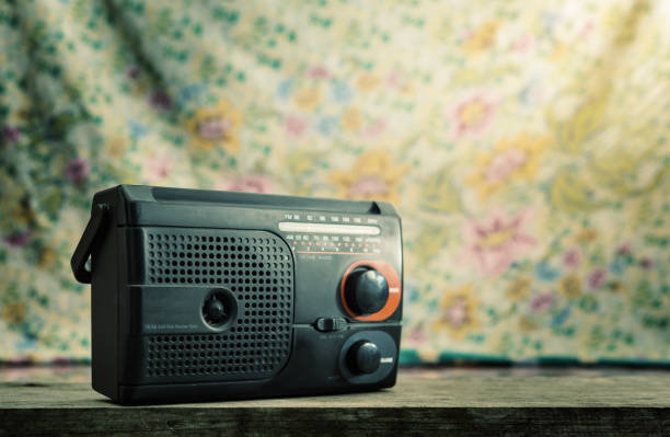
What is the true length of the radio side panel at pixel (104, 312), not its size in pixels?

0.134 m, roughly.

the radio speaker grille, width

Something like 0.102 m.

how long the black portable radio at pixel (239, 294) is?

I'd put the black portable radio at pixel (239, 294) at 0.226 m.

